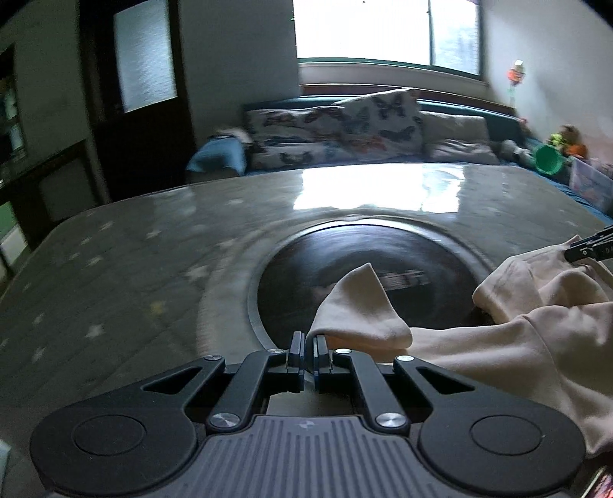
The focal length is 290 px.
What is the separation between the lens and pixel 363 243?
0.324 meters

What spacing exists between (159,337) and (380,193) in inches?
14.38

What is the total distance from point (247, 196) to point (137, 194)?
2.154m

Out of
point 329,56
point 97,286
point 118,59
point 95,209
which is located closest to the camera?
point 97,286

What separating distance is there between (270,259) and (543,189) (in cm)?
63.7

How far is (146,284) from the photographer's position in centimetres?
28.3

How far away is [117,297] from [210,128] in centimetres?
185.0

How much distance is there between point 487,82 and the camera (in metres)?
2.074

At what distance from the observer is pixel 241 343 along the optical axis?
0.220 m

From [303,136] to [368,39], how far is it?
1518 millimetres

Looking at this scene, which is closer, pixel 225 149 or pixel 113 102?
pixel 225 149

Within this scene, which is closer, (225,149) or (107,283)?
(107,283)

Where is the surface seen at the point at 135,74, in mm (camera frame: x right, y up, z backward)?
(-1438, 1636, -1647)

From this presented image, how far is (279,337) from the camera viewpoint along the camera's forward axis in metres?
0.226

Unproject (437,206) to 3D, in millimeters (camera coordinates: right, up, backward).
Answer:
(195, 95, -389)

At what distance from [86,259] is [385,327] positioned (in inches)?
16.32

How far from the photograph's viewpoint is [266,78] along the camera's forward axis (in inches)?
62.91

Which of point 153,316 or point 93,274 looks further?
point 93,274

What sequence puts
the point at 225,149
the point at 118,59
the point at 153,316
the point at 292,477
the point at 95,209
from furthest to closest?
the point at 118,59
the point at 225,149
the point at 95,209
the point at 153,316
the point at 292,477

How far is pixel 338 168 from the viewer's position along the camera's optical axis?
529 millimetres

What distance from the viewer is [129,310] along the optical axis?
0.822 ft

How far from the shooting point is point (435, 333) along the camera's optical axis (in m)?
0.195

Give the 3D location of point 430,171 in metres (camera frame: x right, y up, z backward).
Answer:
(0.247, 0.197, -0.511)
